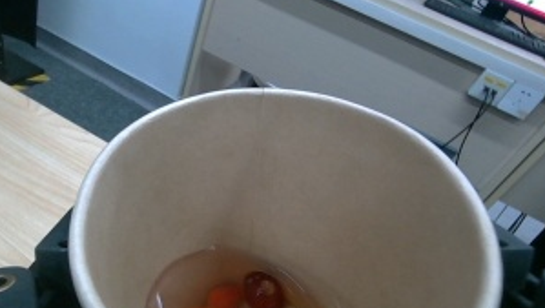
Question: Could you estimate how far pixel (341,190) is from the camera?
A) 4.3 inches
B) 6.6 inches
Answer: A

Question: How far into the scene is the paper cup at (281,230), counting from the camera?
A) 10.9 inches
B) 5.0 inches
Answer: B

Question: In this picture, how far from the camera is pixel (274,147)?
A) 7.6 inches
B) 2.5 inches
C) 4.4 inches
Answer: C

Question: What's the camera depth reading for pixel (491,148)?
A) 114.6 inches
B) 251.8 inches
C) 52.1 inches
Answer: C

Question: Between pixel (288,120) and pixel (110,184), what's closest to the camera?
A) pixel (288,120)
B) pixel (110,184)
Answer: B

Question: How far off is pixel (263,168) from whoever took this picture?
A) 4.5 inches
B) 2.4 inches
Answer: A

Question: What's the depth to pixel (256,259)?
A) 3.1 inches
B) 1.9 inches
C) 9.0 inches
D) 5.3 inches
Answer: D

